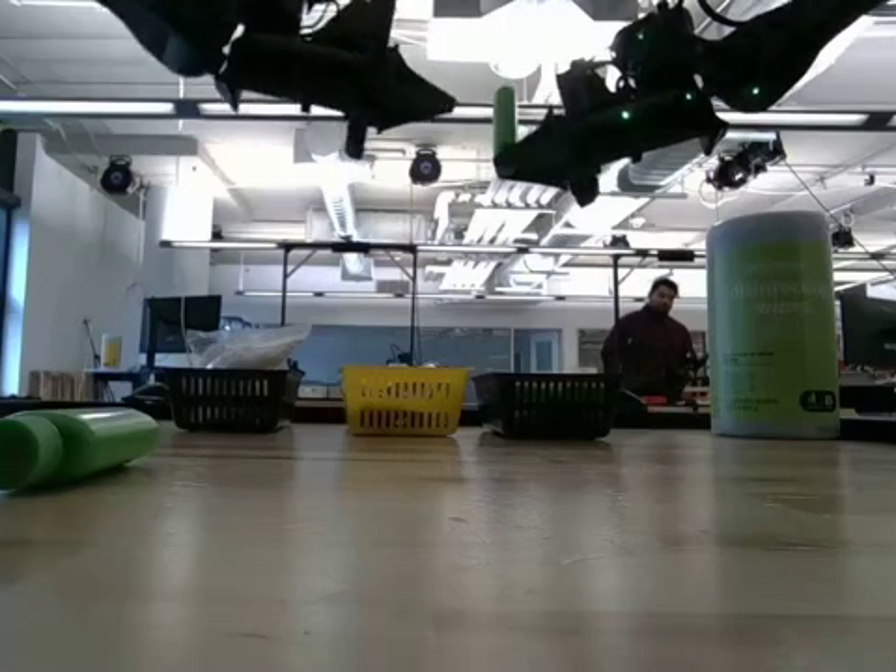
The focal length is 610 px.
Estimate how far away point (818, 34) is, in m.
0.516
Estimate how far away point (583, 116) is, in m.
0.552
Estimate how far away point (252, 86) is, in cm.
56.9
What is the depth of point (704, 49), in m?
0.555
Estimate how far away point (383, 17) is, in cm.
49.6
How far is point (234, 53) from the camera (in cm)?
54.8
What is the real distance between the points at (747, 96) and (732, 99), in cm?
1.2
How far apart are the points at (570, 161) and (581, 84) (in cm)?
11.2
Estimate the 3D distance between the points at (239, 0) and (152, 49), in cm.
9.2
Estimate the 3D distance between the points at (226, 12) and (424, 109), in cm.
19.6
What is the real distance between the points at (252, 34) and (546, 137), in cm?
30.5
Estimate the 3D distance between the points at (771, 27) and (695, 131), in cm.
10.3
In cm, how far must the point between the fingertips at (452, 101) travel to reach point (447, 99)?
1.1
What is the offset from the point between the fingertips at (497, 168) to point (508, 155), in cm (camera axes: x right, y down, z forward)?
0.8, -0.9, -1.9
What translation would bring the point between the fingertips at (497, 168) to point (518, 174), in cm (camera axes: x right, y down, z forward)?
2.3, 0.6, 0.1
